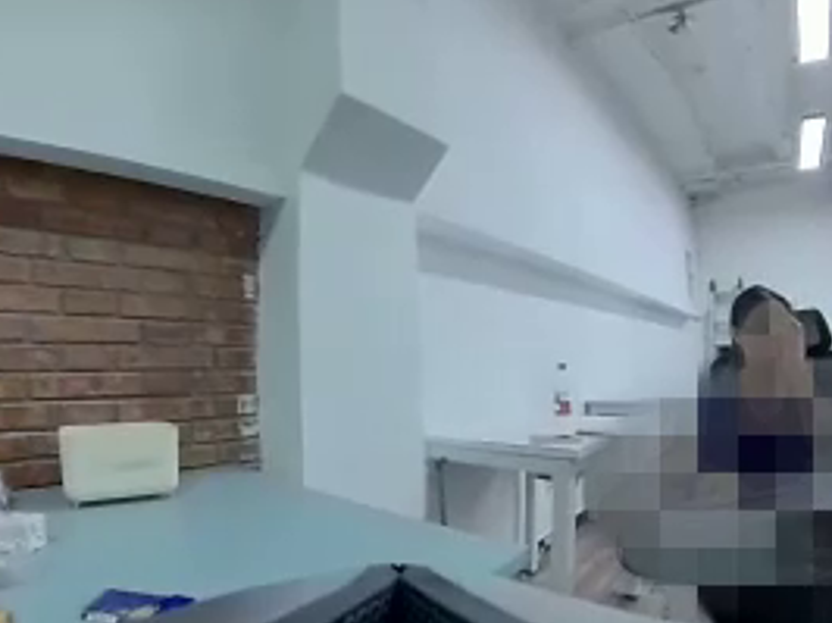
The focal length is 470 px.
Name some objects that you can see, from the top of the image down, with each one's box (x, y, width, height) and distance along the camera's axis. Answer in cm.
cream white box: [59, 423, 119, 81]; 72.1 cm
white desk: [425, 432, 185, 163]; 116.5 cm

